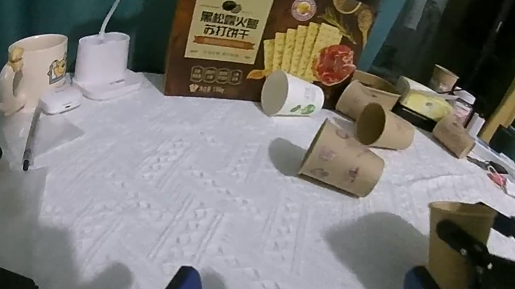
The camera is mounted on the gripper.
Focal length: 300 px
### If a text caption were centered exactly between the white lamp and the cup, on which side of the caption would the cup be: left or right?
right

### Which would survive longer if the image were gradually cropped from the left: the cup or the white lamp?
the cup

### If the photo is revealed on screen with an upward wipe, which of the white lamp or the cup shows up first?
the cup

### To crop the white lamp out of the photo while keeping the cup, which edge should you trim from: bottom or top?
top

